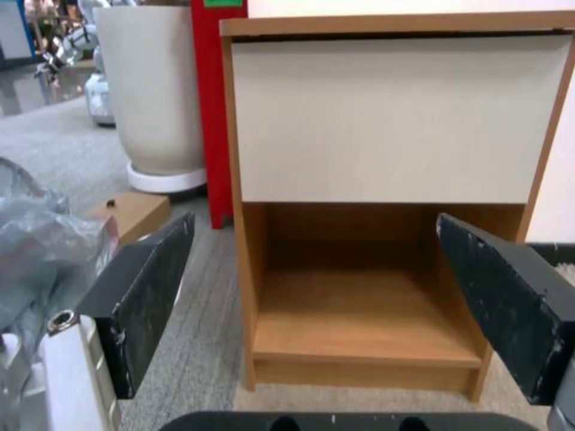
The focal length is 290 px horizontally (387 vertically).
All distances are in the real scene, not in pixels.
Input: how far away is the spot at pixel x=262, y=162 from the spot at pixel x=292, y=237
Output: 38.8 cm
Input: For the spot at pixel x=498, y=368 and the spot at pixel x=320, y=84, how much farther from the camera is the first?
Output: 22.1 cm
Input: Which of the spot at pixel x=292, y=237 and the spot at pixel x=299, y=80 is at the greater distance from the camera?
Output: The spot at pixel x=292, y=237
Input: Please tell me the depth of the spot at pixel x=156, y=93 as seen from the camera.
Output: 89.4 cm
